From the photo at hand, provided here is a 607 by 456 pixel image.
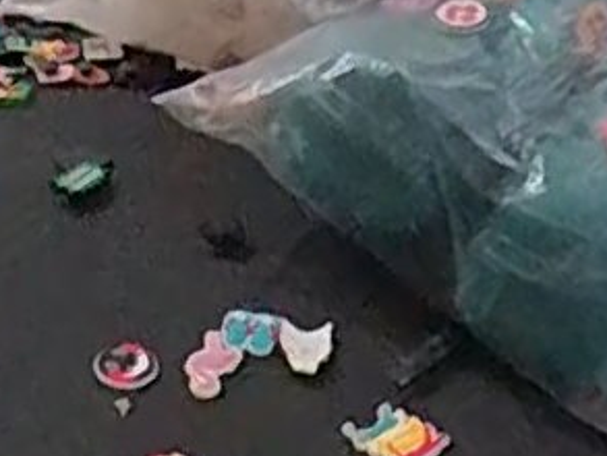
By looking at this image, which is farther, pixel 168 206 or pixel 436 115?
pixel 168 206

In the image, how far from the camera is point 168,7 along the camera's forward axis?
0.722m

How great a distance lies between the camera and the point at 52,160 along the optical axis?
626 mm

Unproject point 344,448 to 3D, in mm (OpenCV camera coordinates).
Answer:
(15, 83, 483)

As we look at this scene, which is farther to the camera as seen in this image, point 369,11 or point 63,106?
point 63,106

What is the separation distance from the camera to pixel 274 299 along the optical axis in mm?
554

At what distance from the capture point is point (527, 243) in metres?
0.491

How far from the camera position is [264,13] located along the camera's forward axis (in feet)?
2.211

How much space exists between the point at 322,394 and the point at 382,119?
0.115m

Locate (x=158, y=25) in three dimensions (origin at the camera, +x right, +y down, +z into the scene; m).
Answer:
(-0.085, -0.119, 0.733)

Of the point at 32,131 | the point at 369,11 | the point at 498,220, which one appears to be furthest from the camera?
the point at 32,131

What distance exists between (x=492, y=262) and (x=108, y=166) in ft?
0.704

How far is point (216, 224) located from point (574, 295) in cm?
17.9

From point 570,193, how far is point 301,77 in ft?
0.394

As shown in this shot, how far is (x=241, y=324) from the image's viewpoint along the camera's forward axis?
53.5cm

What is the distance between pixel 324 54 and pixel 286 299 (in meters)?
0.108

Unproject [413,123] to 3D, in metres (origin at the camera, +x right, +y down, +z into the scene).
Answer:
(0.044, -0.042, 0.516)

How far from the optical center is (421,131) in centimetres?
51.5

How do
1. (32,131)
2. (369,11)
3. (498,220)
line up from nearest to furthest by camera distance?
(498,220)
(369,11)
(32,131)

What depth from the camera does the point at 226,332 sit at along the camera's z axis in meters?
0.529

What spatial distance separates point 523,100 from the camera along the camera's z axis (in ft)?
1.674

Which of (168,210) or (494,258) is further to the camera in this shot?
(168,210)

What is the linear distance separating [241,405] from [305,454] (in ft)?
0.122
